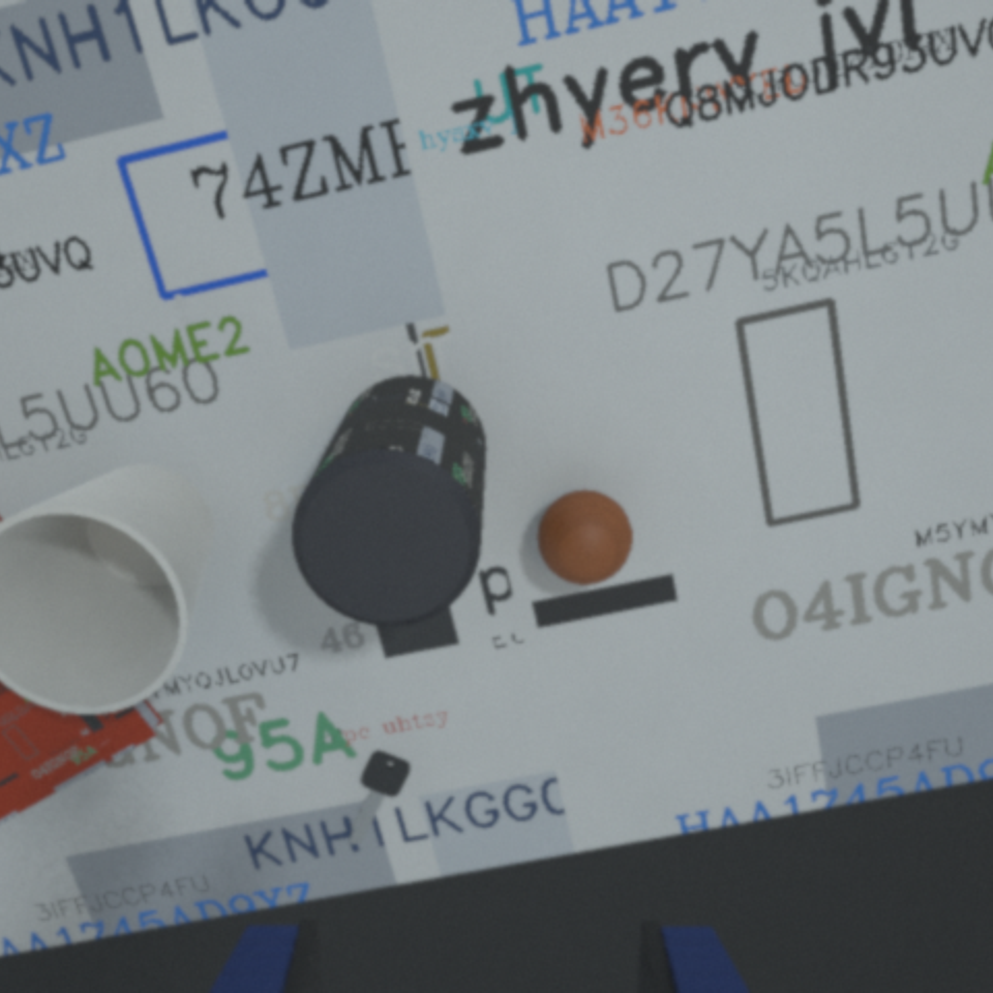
1. The key at (379, 789) vs. the can at (396, 505) — which is nearer the gripper?
The can
2. In this wrist-cam shot, is the cup at (92, 590) right of the fingers? Reply YES or NO.
NO
3. How far in front of the end effector tip, along its axis, is the ball at (584, 536)?
Around 0.338m
4. Calculate the end-effector-frame translation, excluding approach, that aligns the gripper with pixel (280, 19).
Left 0.080m; up 0.139m
5. From the tips of the fingers, how far forward along the approach axis is the cup at (92, 590)?
Around 0.361m
6. Is 0.2m more than the distance from the fingertips to pixel (747, 369)? Reply YES or NO.
NO
7. Does the direction the gripper faces take it within 0.04m of the ball at (584, 536)? Reply YES or NO.
NO
8. In gripper-forward terms, how far away is pixel (280, 19) from the tips?
Around 0.373m
